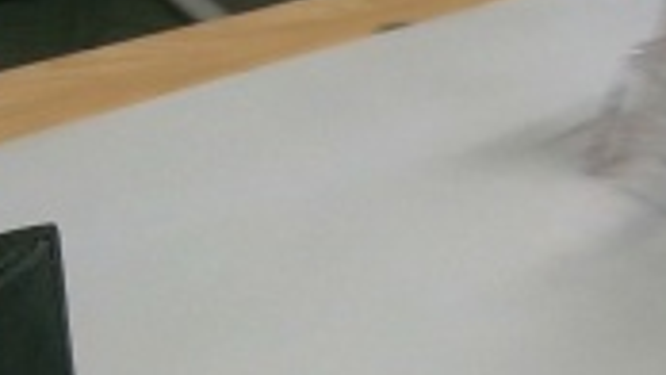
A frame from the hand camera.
If I'm looking through this camera, how far away is point x=572, y=315? No need to be exact. Reply in plain English.
=> Along the camera's viewing axis, point x=572, y=315 is 0.36 meters out.
How far away does point x=266, y=258 sit from the point where this was shot? No need to be exact. Reply in plain English.
=> The picture puts point x=266, y=258 at a depth of 0.37 meters.
Range to point x=135, y=24? No need to be exact. Reply in plain English.
=> Point x=135, y=24 appears at a camera distance of 1.82 meters.
What's the z-distance of point x=185, y=334 from the camera? No need to be exact. Reply in plain English.
=> The estimated depth of point x=185, y=334 from the camera is 0.33 meters.
